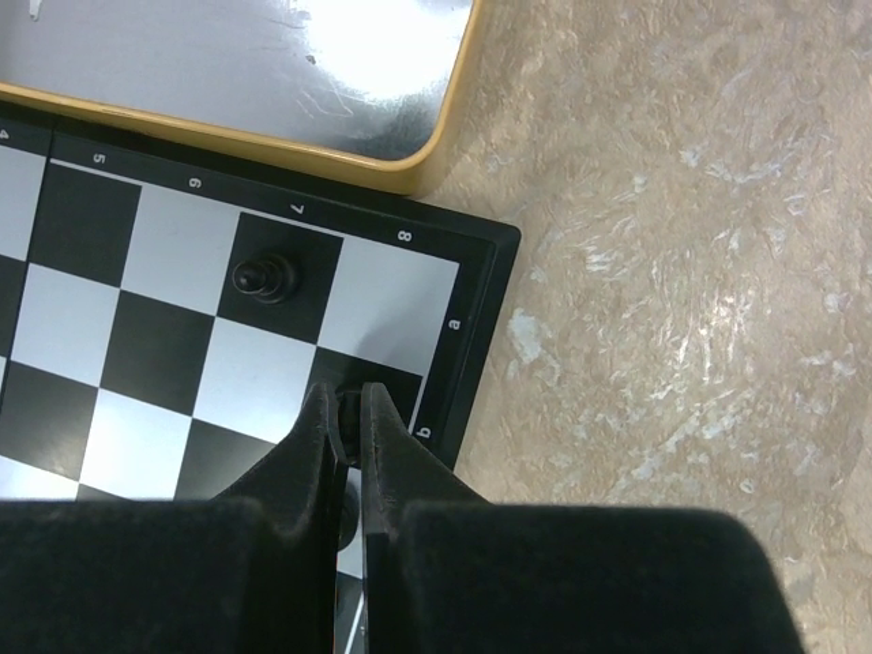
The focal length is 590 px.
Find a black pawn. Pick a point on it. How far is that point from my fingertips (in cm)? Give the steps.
Where the fingertips would meet: pixel (350, 397), depth ≈ 15.0 cm
Black pawn: pixel (263, 275), depth ≈ 15.3 cm
Forward = object depth - fingertip depth = 15.3 - 15.0 = 0.3 cm
Right of the fingertips ≈ -2.3 cm
Down from the fingertips ≈ -3.1 cm
Straight-line distance = √(forward² + right² + down²) = √(0.3² + (-2.3)² + (-3.1)²) = 3.9 cm
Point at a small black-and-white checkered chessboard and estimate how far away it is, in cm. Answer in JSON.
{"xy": [51, 364], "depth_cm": 18.4}
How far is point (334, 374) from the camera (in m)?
0.170
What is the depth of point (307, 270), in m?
0.169
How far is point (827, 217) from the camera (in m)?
0.161
